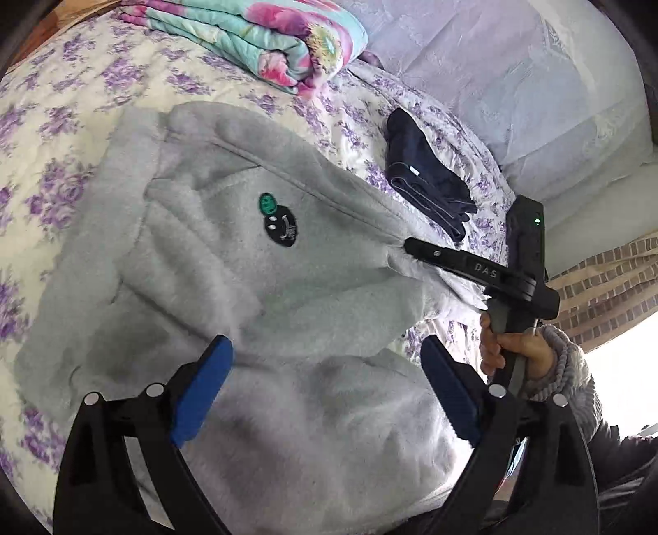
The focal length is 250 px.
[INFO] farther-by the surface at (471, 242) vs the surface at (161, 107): 42 cm
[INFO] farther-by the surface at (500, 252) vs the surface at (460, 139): 16 cm
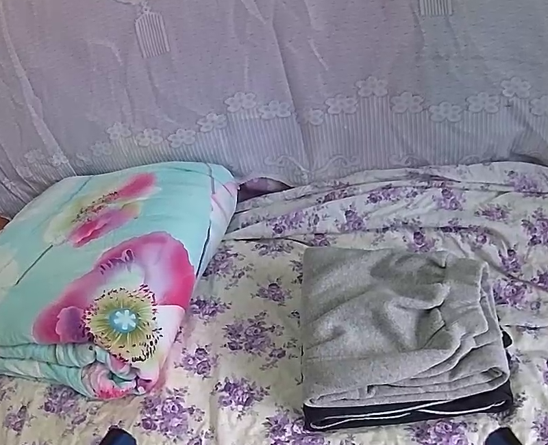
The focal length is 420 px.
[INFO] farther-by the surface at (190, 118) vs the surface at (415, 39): 14 cm
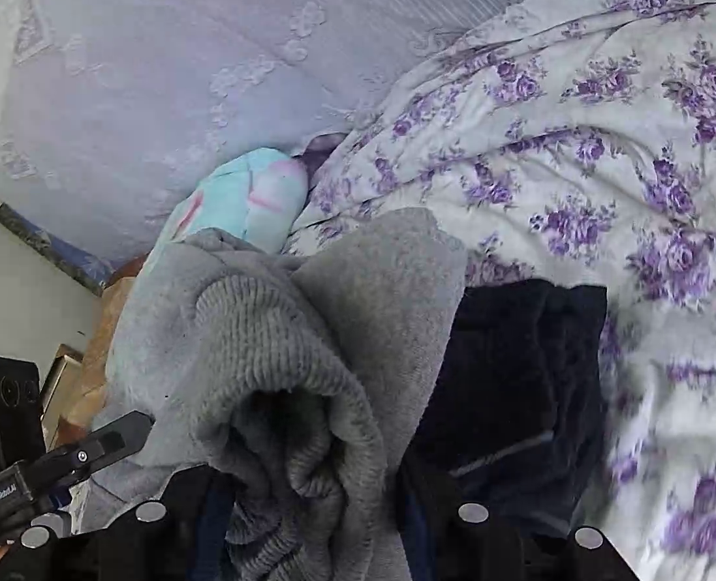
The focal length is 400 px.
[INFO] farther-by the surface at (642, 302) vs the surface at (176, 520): 14 cm
